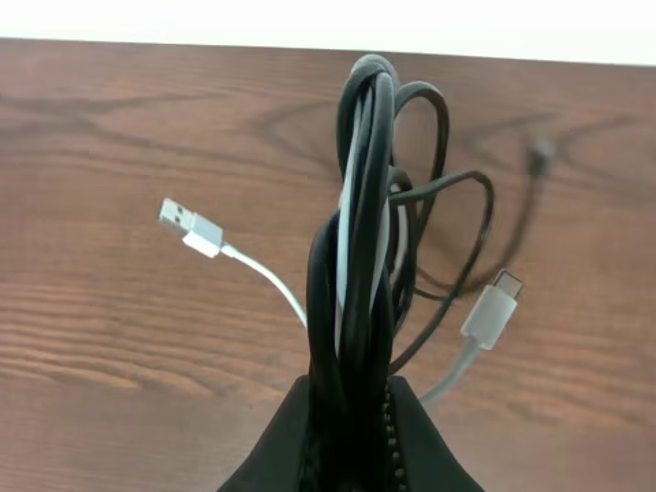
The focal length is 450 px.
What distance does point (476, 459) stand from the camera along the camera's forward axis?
0.338 m

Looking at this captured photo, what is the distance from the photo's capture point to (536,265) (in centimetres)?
37.9

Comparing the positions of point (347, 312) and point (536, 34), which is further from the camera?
point (536, 34)

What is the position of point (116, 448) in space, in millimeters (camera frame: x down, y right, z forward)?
(163, -168, 363)

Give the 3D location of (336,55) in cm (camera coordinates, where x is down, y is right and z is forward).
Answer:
(-19.7, 1.0, 45.8)

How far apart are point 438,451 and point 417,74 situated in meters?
0.440

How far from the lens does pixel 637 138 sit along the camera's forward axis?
0.407 meters

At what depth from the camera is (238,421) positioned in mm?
361

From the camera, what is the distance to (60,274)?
0.412 meters

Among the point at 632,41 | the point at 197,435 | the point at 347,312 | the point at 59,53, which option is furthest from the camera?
the point at 59,53

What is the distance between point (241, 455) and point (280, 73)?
359 millimetres

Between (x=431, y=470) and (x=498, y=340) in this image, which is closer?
(x=431, y=470)

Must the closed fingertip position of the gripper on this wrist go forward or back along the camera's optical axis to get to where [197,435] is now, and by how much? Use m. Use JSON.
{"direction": "forward", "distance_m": 0.266}

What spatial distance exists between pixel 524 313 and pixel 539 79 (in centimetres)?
23.9

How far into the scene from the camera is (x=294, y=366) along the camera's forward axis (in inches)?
14.59

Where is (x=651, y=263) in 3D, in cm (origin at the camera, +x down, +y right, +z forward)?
(1.5, 28.5, 37.2)

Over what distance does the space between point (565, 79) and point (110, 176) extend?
45.9 cm

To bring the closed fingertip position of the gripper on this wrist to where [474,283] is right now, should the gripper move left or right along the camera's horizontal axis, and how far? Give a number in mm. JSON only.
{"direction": "right", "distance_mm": 123}

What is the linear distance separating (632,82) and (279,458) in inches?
20.36

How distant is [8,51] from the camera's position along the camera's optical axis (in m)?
0.493

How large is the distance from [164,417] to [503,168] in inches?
14.49

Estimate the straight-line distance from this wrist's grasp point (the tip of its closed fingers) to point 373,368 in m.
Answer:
0.014

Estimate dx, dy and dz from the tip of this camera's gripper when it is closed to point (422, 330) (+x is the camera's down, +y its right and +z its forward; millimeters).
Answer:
(37, 76, 275)

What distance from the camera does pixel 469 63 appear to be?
0.445 metres

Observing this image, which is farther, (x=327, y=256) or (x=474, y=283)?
(x=474, y=283)

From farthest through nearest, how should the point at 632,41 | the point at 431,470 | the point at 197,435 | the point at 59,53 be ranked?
the point at 59,53, the point at 632,41, the point at 197,435, the point at 431,470

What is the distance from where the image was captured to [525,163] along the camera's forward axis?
0.409 m
